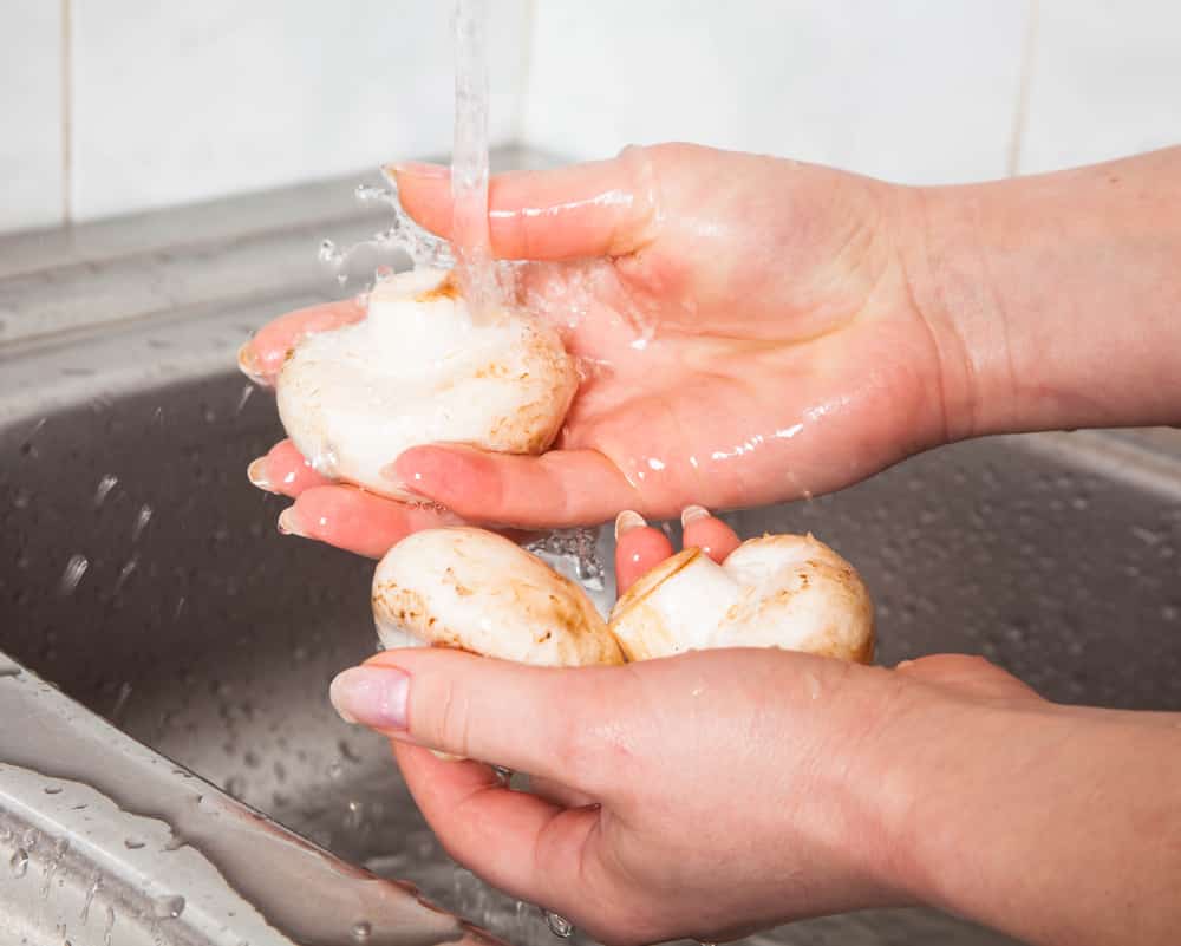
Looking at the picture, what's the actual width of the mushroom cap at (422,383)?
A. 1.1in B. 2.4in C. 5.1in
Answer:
B
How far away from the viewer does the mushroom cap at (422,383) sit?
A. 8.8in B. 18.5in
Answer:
B
